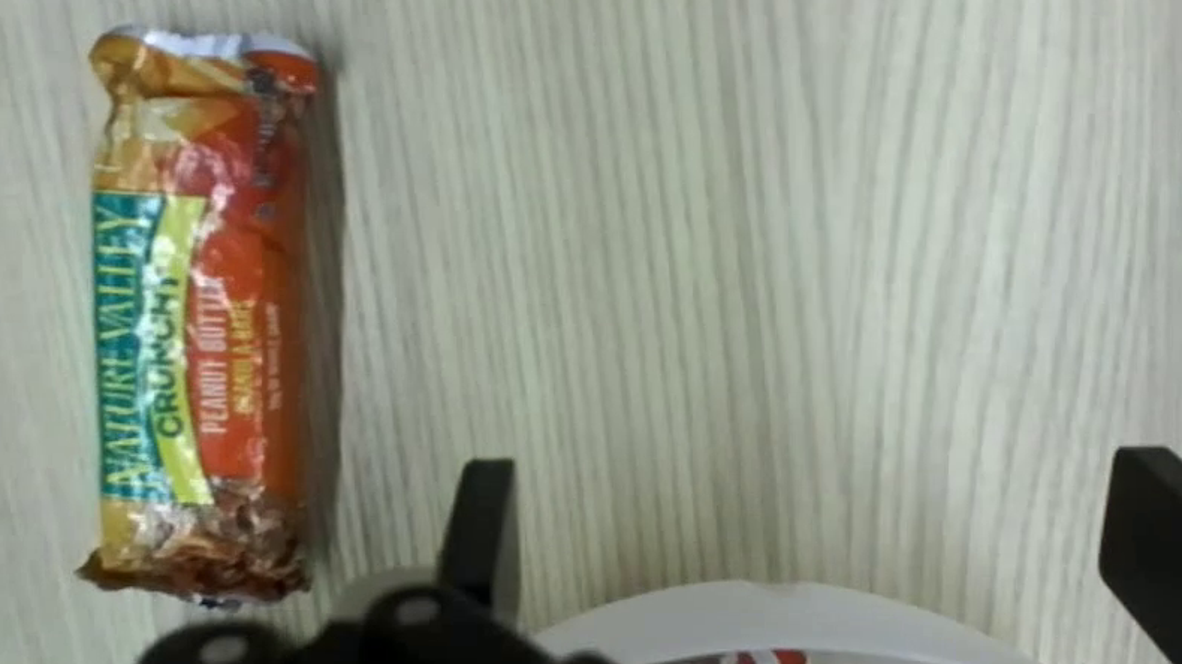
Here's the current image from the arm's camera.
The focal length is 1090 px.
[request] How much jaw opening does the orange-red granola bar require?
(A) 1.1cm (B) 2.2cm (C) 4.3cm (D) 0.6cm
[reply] C
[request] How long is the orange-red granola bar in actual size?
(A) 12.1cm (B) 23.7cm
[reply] A
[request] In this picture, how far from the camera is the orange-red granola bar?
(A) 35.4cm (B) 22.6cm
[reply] B
